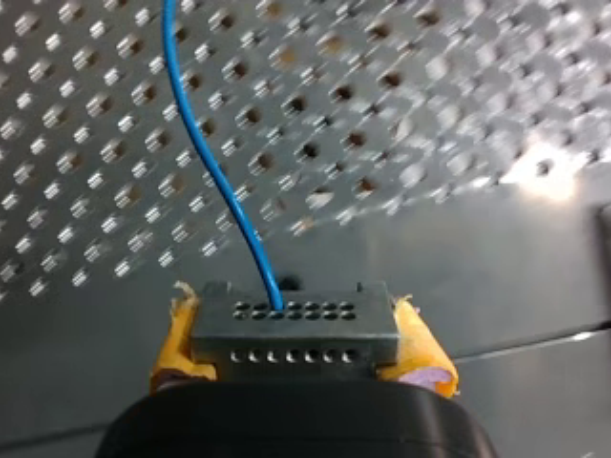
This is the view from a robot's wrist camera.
Need to know how much deeper the point at (155, 199) is than the point at (300, 334). (Unit: mm) Reply in plain English. The camera's distance to the point at (155, 199) is greater than its distance to the point at (300, 334) by 128 millimeters.
depth from camera for the point at (386, 111)
(Unit: mm) Reply in plain English. Seen from the camera, the point at (386, 111) lies at a depth of 237 millimeters.
From where this photo was taken, how far away is the perforated table at (472, 258) in mm? Reply in plain English. Measured from the camera, the perforated table at (472, 258) is 241 millimeters away.
The point at (386, 111) is how far from the perforated table at (472, 258) in mm? Reply in plain English. The perforated table at (472, 258) and the point at (386, 111) sit about 70 millimeters from each other.
what is distance of the point at (39, 348) to the camera
(Unit: mm) Reply in plain English. The camera's distance to the point at (39, 348) comes out to 252 millimeters.
